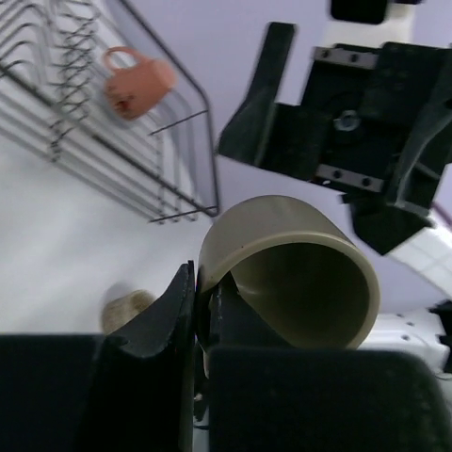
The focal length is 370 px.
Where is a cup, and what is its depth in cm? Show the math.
Position in the image: (135, 88)
Edges: (108, 100), (149, 59)
Size in pixels = √((149 - 108)² + (100 - 59)²) = 58 px
Real size ≈ 8.3 cm
Distance = focal length · real size / size in pixels = 370 · 8.3 / 58 = 52.9 cm
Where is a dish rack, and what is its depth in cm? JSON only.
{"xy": [22, 52], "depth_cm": 44.5}
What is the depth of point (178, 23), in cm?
67.9
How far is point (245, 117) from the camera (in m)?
0.211
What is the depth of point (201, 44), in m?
0.682
